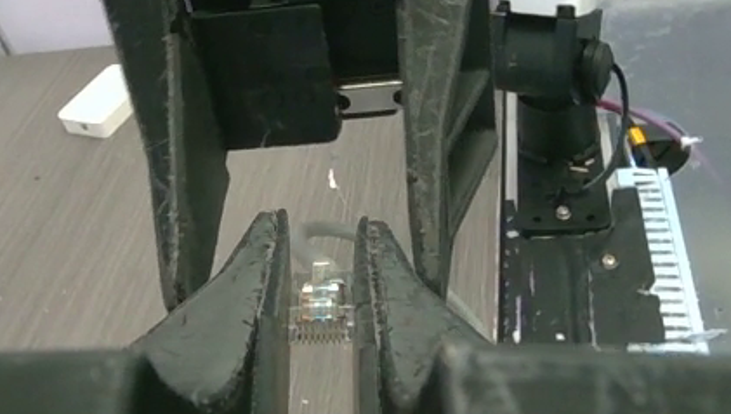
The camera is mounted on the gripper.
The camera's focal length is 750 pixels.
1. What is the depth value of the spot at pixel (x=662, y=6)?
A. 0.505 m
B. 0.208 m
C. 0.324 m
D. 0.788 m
D. 0.788 m
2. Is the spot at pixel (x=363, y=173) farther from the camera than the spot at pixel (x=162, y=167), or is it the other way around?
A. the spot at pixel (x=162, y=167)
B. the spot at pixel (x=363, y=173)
B. the spot at pixel (x=363, y=173)
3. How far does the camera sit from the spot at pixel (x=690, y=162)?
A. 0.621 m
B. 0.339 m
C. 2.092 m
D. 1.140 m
A. 0.621 m
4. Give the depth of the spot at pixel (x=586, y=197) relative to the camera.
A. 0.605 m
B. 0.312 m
A. 0.605 m
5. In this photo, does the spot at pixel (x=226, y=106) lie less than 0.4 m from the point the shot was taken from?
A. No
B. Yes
B. Yes
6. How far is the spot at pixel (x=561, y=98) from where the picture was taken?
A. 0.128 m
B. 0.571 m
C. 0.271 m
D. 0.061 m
B. 0.571 m
